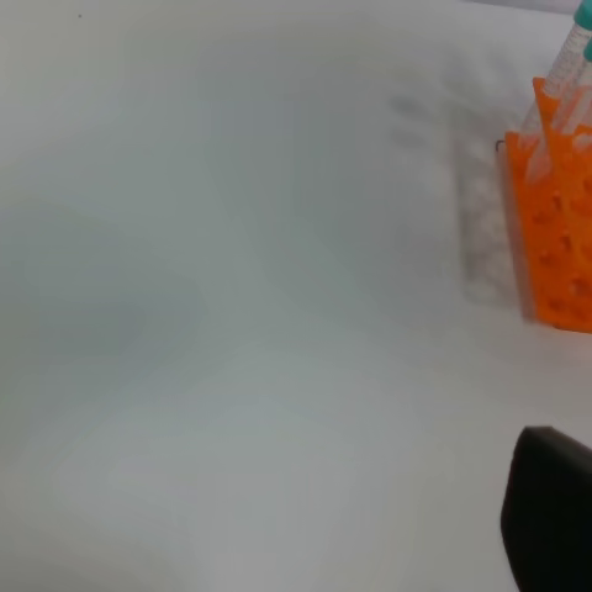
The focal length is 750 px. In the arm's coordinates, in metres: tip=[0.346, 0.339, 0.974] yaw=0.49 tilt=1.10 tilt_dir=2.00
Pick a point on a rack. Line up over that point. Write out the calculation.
Rack: pixel (555, 247)
Where the gripper would land: below the picture
Offset right in the picture ≈ 0.242 m
Offset up in the picture ≈ 0.270 m
Picture right, in the arm's axes = (cos(yaw), sin(yaw)) = (cos(0.49), sin(0.49)) = (0.882, 0.471)
Picture up, in the arm's axes = (-sin(yaw), cos(yaw)) = (-0.471, 0.882)
Move = offset right × picture right + offset up × picture up = 0.242 × (0.882, 0.471) + 0.270 × (-0.471, 0.882) = (0.086, 0.352) m
Goal = tip + move = (0.346, 0.339) + (0.086, 0.352) = (0.432, 0.691) m
Distance to move = √(0.086² + 0.352²) = 0.362 m
Lined up before the move (within 0.02 m)? 0.362 ≥ 0.02, so no
